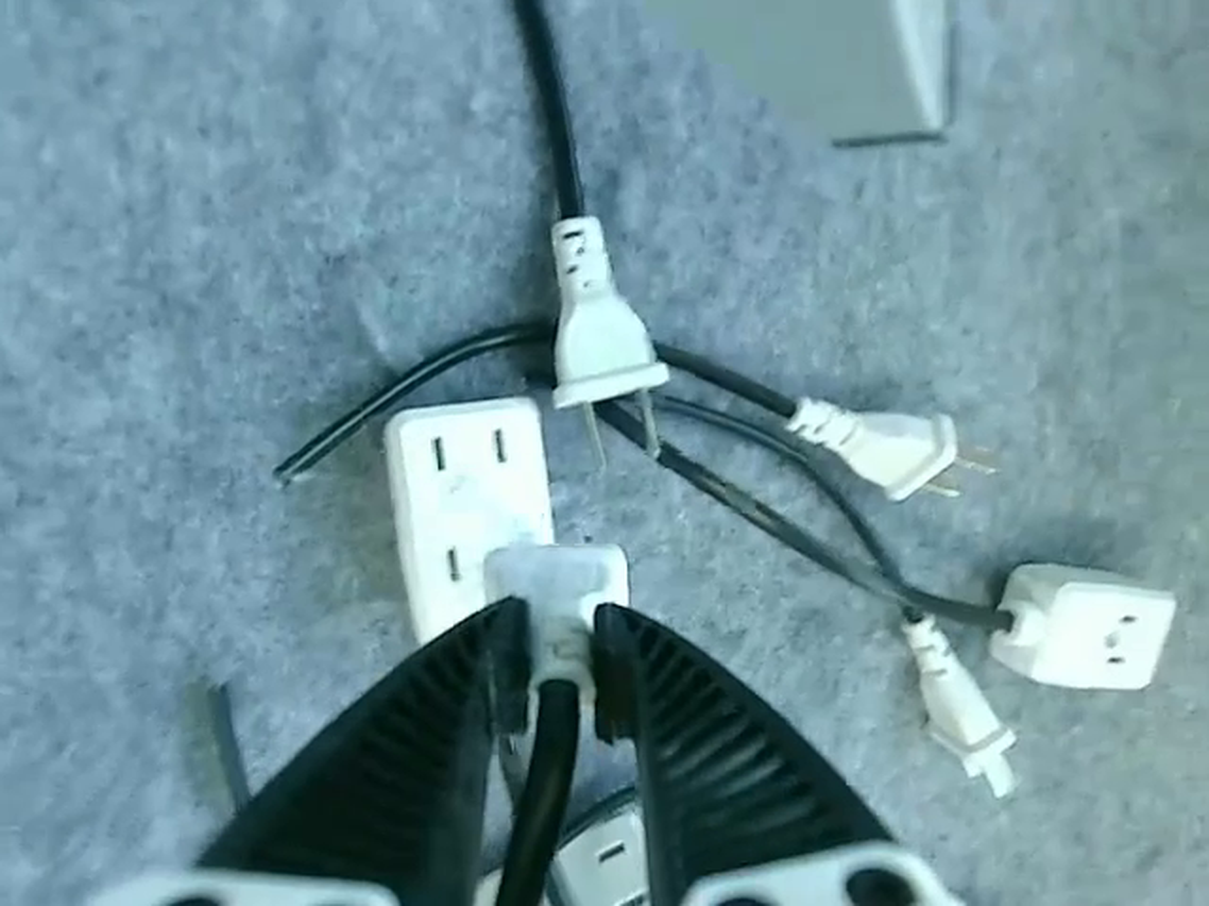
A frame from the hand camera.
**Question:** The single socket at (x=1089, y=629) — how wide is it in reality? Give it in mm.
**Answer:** roughly 32 millimeters

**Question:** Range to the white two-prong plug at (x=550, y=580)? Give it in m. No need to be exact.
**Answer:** roughly 0.14 meters

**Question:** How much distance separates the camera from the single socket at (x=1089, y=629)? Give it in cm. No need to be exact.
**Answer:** roughly 23 centimeters

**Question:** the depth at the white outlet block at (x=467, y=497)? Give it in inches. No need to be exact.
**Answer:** roughly 7 inches

